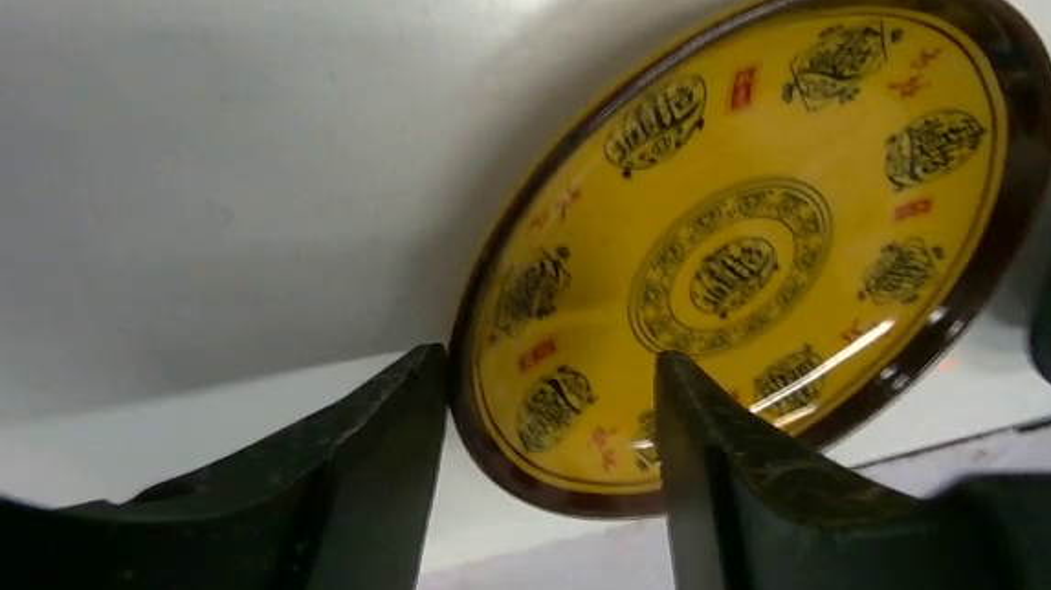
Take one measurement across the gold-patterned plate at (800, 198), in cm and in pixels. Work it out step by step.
Actual size ~ 14.5 cm
Edge pixels: (470, 448), (1037, 40)
Apparent size = sqrt((1037 - 470)**2 + (448 - 40)**2) = 699 px
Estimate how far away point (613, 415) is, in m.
0.19
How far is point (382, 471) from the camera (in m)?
0.10
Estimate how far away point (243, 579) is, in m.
0.06
